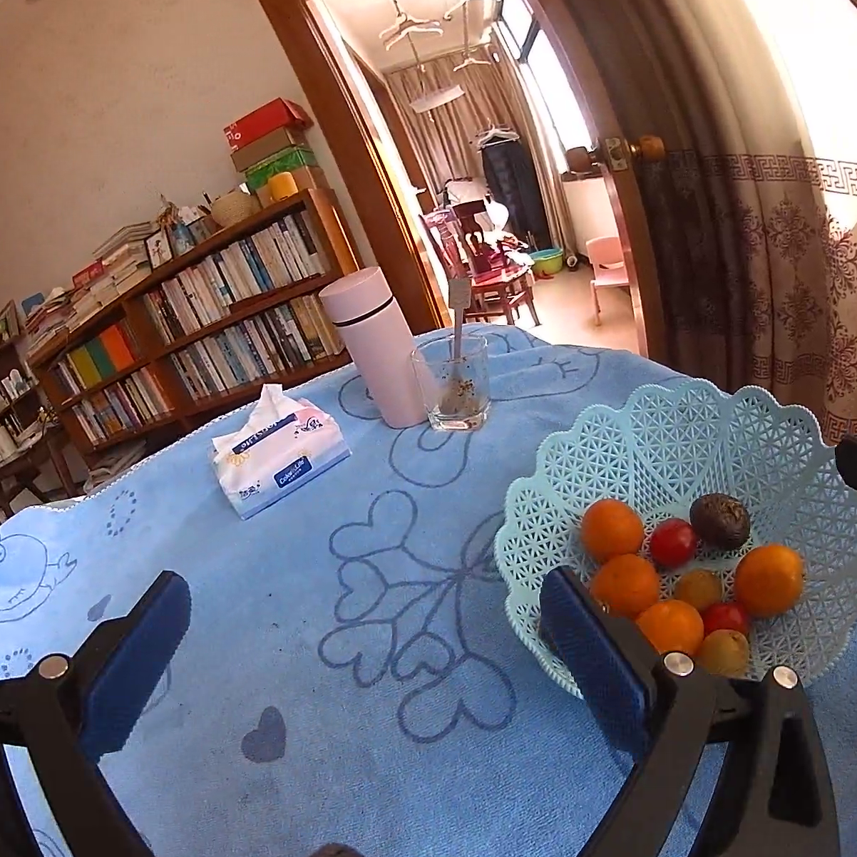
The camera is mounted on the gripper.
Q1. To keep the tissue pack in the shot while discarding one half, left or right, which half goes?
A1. Right.

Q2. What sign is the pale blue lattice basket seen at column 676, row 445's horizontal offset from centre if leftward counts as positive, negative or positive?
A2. Negative.

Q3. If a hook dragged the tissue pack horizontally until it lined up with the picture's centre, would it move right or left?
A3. Right.

